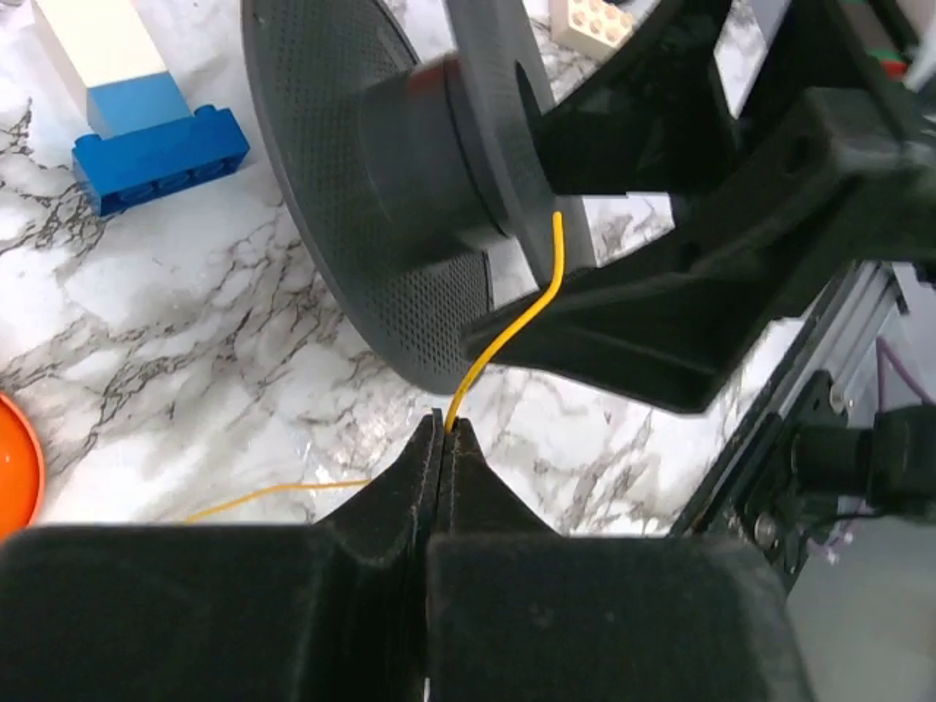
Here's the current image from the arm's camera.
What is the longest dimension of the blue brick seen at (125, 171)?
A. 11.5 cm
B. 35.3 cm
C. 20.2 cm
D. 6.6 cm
D
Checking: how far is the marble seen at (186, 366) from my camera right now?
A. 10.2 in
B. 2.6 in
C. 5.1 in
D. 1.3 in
A
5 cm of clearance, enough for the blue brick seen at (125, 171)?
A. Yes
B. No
A
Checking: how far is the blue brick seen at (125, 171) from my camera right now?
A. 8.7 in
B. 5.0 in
A
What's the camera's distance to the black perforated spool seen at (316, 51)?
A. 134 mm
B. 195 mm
B
